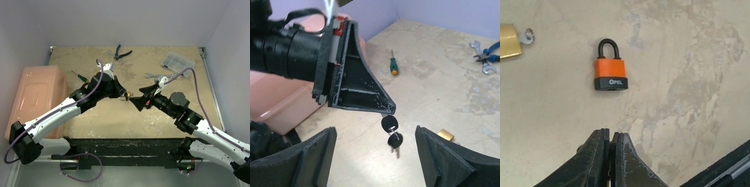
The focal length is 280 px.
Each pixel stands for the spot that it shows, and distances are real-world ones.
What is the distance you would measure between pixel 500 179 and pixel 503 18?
185mm

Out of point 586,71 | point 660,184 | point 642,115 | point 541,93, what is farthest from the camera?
point 642,115

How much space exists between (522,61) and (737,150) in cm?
44.1

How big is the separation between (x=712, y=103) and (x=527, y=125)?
34.0 centimetres

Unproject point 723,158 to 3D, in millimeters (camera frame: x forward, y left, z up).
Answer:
(536, -188, -125)

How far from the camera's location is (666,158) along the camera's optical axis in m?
0.45

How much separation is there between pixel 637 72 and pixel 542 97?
0.15 metres

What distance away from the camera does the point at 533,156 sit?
13.28 inches

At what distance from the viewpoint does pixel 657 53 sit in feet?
1.50

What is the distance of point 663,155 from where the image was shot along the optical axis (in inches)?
17.80

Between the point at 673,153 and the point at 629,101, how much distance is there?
12.2cm

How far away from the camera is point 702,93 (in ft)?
1.68

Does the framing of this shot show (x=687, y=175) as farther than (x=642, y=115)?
Yes

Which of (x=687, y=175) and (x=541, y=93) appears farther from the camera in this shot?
(x=687, y=175)

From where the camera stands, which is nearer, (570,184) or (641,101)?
(570,184)

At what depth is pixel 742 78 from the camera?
0.59m

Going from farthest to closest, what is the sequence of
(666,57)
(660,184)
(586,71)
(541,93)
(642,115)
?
(666,57) → (642,115) → (586,71) → (541,93) → (660,184)

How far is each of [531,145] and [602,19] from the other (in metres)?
0.20

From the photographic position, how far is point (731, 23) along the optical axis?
0.58m

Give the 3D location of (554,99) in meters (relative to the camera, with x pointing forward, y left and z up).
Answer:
(0.356, 0.089, -0.007)

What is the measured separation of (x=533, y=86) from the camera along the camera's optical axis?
34.2 centimetres

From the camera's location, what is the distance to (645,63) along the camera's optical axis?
0.44 metres

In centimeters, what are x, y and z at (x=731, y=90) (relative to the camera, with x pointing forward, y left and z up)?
(56.4, -21.4, 0.7)
